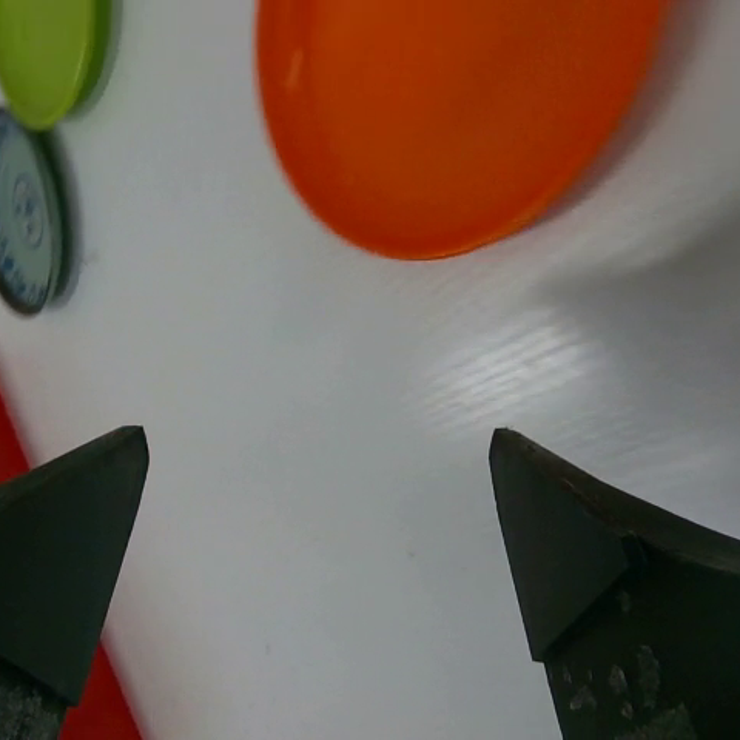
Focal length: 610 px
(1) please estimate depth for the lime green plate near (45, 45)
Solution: About 37.4 cm.
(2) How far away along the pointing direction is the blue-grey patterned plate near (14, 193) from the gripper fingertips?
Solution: About 31.2 cm.
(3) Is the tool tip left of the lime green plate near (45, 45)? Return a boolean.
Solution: False
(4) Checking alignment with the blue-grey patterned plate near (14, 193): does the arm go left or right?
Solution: Left.
